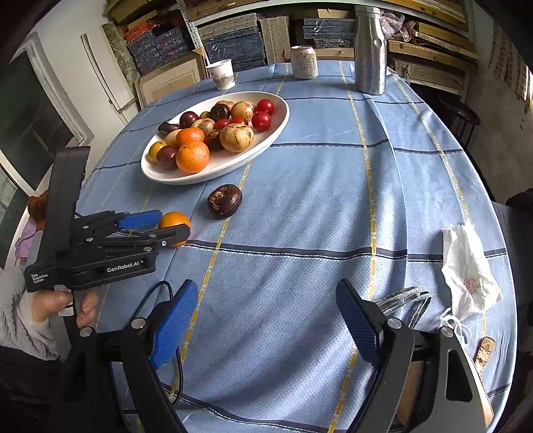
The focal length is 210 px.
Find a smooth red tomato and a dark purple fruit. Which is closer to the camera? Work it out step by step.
Smooth red tomato: at (221, 122), depth ≈ 29.6 cm
Dark purple fruit: at (225, 200), depth ≈ 21.7 cm
Compare the depths: 21.7 < 29.6
Answer: dark purple fruit
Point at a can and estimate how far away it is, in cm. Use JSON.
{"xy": [304, 63], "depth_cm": 37.3}
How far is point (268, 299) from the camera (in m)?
0.173
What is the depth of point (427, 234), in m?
0.168
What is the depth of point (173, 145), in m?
0.298
